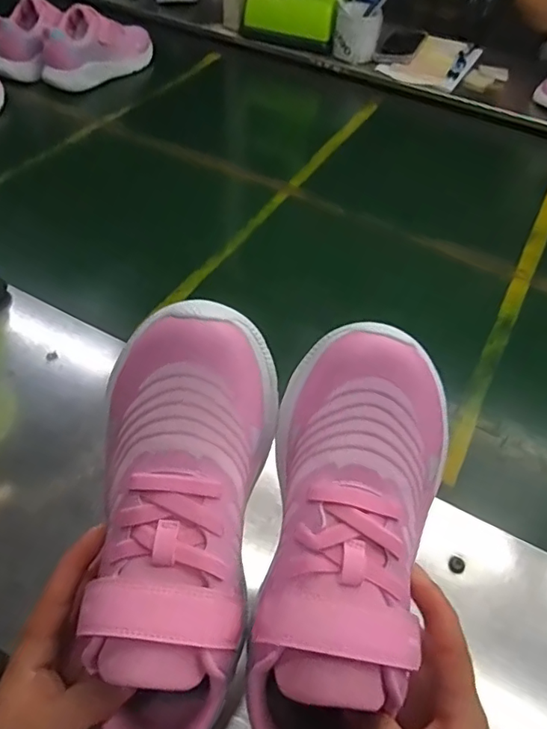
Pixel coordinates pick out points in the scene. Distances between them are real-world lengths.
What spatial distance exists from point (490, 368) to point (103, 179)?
679 millimetres

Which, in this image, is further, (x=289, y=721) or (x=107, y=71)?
(x=107, y=71)

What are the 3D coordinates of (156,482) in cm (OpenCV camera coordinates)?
(-5.7, 5.7, 26.1)

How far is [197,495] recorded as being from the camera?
0.26 metres

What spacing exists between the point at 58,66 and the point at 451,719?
3.410ft

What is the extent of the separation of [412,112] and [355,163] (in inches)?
5.36

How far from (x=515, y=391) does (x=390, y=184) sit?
0.59 m

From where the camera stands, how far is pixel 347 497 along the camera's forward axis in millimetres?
261

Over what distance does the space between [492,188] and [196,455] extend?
38.30 inches

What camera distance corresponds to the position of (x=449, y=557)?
42.8 cm

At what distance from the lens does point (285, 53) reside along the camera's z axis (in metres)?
1.06

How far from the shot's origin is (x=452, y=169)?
1.04m

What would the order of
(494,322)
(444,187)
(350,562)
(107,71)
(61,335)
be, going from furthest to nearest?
1. (444,187)
2. (107,71)
3. (494,322)
4. (61,335)
5. (350,562)

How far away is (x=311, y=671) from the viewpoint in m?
0.24

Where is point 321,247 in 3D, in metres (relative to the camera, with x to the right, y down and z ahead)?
(0.068, -0.164, 0.756)

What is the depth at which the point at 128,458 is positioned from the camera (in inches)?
10.74

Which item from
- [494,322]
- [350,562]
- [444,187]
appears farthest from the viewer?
[444,187]

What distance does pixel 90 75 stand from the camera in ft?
3.07

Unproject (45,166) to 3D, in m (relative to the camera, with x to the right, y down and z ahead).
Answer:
(-0.339, -0.295, 0.801)

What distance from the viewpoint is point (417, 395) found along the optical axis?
28.0 centimetres

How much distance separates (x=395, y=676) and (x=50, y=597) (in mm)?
176

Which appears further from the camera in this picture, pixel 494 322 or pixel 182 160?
pixel 182 160

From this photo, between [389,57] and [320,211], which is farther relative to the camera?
[389,57]
